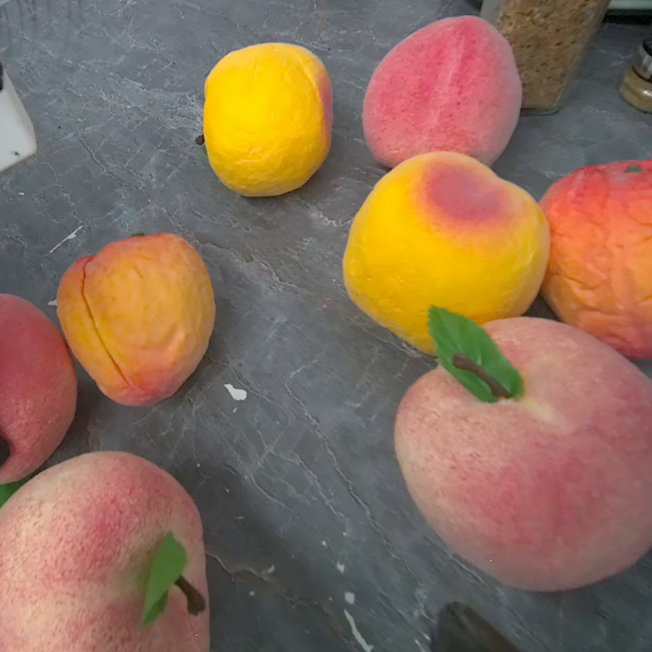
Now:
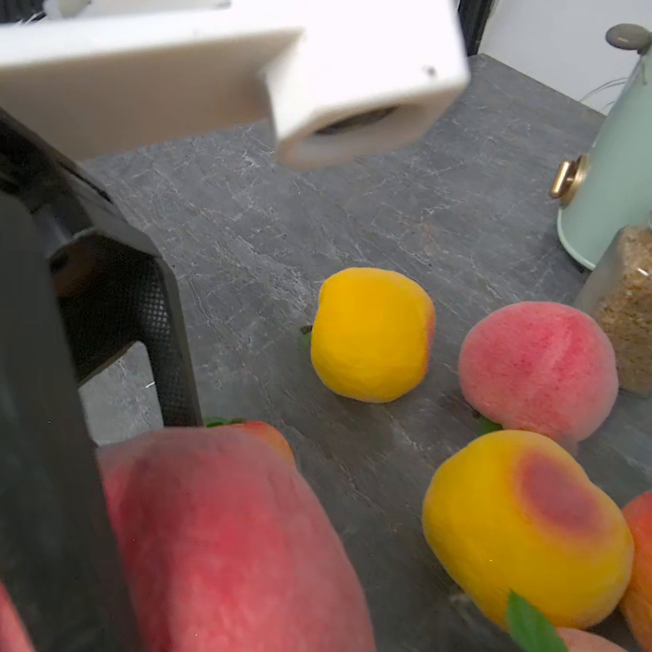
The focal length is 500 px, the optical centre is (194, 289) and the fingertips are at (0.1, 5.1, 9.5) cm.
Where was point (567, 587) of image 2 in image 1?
[484, 281]
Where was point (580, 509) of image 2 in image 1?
[489, 201]
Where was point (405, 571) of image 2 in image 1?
[339, 339]
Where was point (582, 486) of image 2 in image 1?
[489, 182]
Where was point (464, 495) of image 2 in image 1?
[373, 231]
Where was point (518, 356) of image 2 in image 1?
[415, 84]
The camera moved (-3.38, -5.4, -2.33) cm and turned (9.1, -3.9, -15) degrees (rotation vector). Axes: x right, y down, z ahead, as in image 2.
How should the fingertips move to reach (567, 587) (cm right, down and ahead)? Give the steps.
In image 1: (484, 281)
Lens distortion: small, but non-square pixels can throw off triangulation
Depth ≈ 19.5 cm
Right of the camera ≈ 14.6 cm
Down from the camera ≈ 10.9 cm
Offset = (right, down, depth) - fingertips = (14.6, 10.9, 19.5) - (0.1, 5.1, 9.5) = (14.5, 5.8, 10.0) cm
Between the fingers? no
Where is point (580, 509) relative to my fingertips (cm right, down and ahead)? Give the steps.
In image 1: (489, 201)
Lens distortion: small, but non-square pixels can throw off triangulation
Depth ≈ 20.3 cm
Right of the camera ≈ 15.7 cm
Down from the camera ≈ 8.4 cm
Offset = (right, down, depth) - fingertips = (15.7, 8.4, 20.3) - (0.1, 5.1, 9.5) = (15.6, 3.3, 10.8) cm
Between the fingers? no
